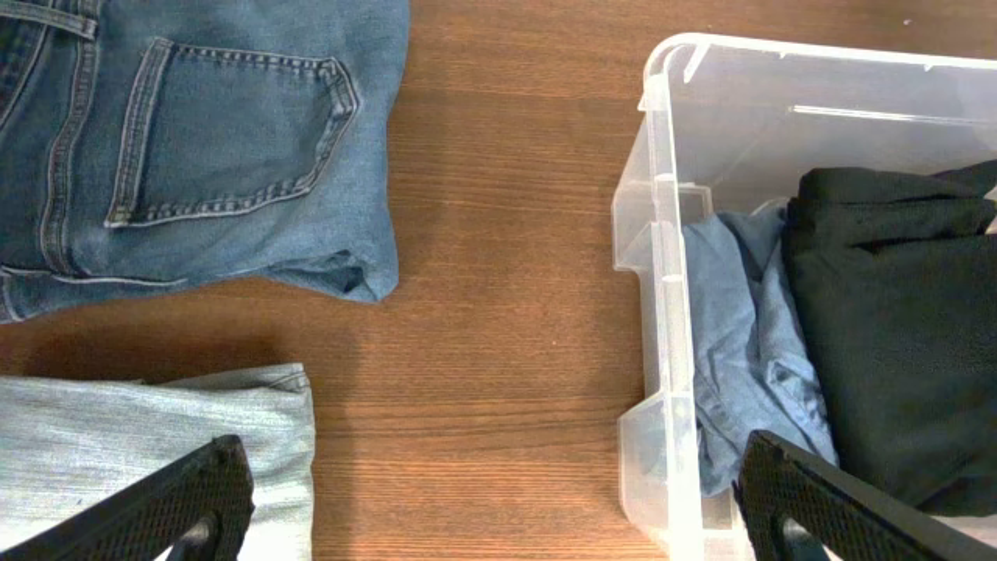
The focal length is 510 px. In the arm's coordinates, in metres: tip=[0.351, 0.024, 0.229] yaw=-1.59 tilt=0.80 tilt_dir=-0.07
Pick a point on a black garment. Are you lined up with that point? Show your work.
Black garment: at (888, 248)
Spot straight below the gripper: (480, 459)
Gap right in the image ≈ 0.256 m
Gap up in the image ≈ 0.126 m
Image right, in the arm's axes = (cos(yaw), sin(yaw)) = (cos(-1.59), sin(-1.59)) = (-0.019, -1.000)
Image up, in the arm's axes = (-sin(yaw), cos(yaw)) = (1.000, -0.019)
Move = gap right × image right + gap up × image up = 0.256 × (-0.019, -1.000) + 0.126 × (1.000, -0.019) = (0.121, -0.258) m
Target = tip + move = (0.351, 0.024) + (0.121, -0.258) = (0.472, -0.234) m
Distance to move = √(0.121² + (-0.258)²) = 0.285 m
Lined up (within 0.02 m)? 0.285 ≥ 0.02, so no
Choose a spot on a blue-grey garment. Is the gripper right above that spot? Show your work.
Blue-grey garment: at (195, 109)
Spot straight below the gripper: (480, 459)
Gap right in the image ≈ -0.198 m
Gap up in the image ≈ 0.222 m
Image right, in the arm's axes = (cos(yaw), sin(yaw)) = (cos(-1.59), sin(-1.59)) = (-0.019, -1.000)
Image up, in the arm's axes = (-sin(yaw), cos(yaw)) = (1.000, -0.019)
Move = gap right × image right + gap up × image up = -0.198 × (-0.019, -1.000) + 0.222 × (1.000, -0.019) = (0.226, 0.194) m
Target = tip + move = (0.351, 0.024) + (0.226, 0.194) = (0.577, 0.218) m
Distance to move = √(0.226² + 0.194²) = 0.298 m
Lined up (within 0.02 m)? 0.298 ≥ 0.02, so no
